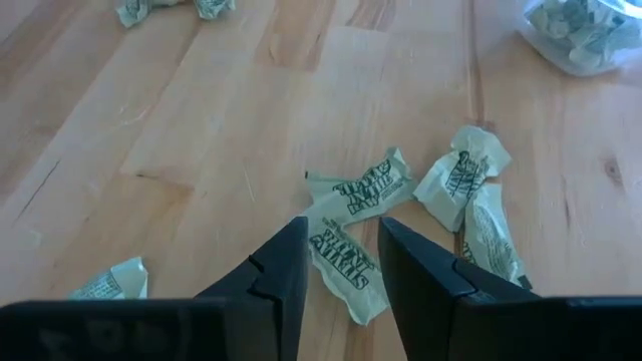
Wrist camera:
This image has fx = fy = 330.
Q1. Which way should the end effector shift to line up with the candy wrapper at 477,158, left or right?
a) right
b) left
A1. a

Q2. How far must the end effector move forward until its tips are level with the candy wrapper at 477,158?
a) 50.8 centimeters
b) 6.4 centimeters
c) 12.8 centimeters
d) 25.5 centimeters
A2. b

